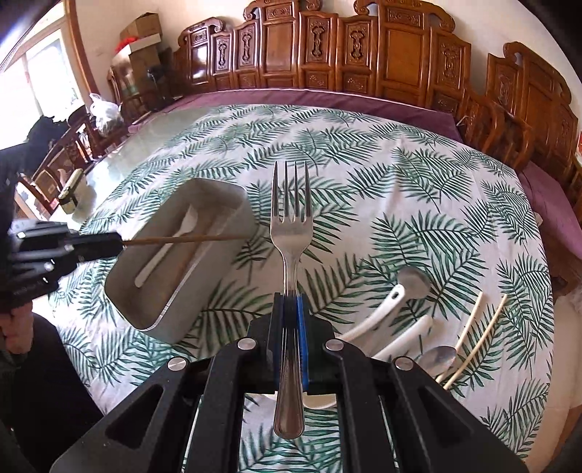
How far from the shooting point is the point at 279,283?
24.9 centimetres

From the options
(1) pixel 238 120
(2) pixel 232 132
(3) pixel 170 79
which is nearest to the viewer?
(2) pixel 232 132

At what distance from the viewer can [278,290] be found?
0.243 meters

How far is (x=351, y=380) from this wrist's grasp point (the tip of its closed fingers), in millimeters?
72

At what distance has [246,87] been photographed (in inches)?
47.28

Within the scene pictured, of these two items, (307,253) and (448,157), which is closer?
(307,253)

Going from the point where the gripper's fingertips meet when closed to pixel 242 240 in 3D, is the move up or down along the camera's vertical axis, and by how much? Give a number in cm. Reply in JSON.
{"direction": "up", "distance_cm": 4.3}

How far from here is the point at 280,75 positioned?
41.55 inches

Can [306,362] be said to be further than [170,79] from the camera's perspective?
No

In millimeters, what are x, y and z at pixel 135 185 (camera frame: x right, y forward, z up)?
(-365, 427, 144)

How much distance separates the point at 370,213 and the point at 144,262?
322mm

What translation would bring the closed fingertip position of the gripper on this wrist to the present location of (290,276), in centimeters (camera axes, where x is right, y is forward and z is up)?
(-0.1, 0.5, 1.8)

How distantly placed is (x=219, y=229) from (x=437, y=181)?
1.229 ft

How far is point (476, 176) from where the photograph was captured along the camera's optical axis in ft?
1.084

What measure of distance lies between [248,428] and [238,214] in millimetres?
228

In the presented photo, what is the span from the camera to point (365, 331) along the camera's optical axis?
0.205 meters

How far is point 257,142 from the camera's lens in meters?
0.445

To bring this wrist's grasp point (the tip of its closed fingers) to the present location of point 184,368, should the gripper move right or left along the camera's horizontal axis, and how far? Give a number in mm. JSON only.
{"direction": "left", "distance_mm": 38}

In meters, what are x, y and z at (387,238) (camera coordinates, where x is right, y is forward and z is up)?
(0.124, 0.268, 0.010)

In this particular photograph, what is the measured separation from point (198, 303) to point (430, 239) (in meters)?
0.301

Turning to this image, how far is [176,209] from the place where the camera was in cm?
29.4

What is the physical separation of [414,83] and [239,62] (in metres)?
1.085

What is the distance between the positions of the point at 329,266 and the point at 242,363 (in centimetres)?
19.4

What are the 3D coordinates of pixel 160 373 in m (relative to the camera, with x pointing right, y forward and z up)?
(-0.045, 0.059, -0.045)

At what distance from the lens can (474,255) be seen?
234 mm

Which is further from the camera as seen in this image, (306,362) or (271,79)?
(271,79)

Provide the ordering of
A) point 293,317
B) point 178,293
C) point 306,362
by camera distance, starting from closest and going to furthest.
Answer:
point 306,362 → point 293,317 → point 178,293
